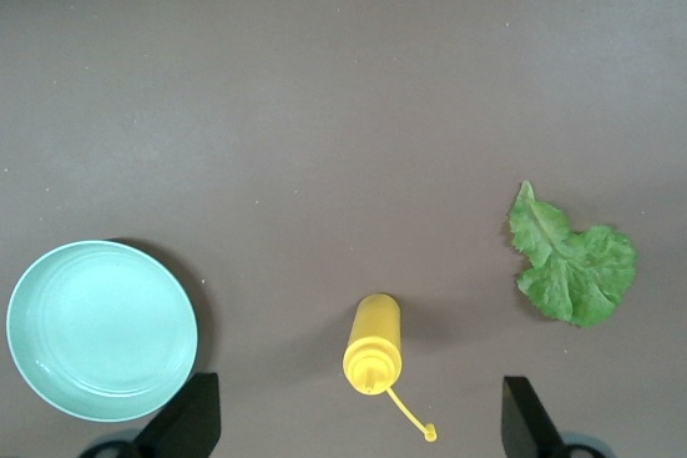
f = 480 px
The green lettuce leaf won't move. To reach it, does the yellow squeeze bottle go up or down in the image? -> up
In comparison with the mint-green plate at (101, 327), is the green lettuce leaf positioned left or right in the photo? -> right
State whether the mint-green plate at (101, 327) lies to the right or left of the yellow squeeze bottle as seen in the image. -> left
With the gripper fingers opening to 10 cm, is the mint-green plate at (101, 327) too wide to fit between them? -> yes
